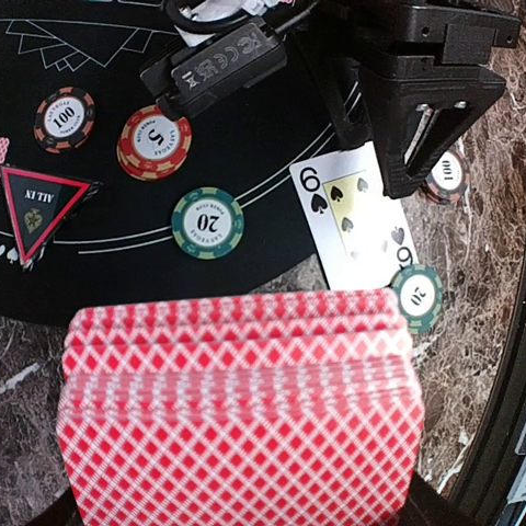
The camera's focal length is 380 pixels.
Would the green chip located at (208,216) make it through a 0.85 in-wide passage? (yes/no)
No
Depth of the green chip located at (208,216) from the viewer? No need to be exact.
About 8 in
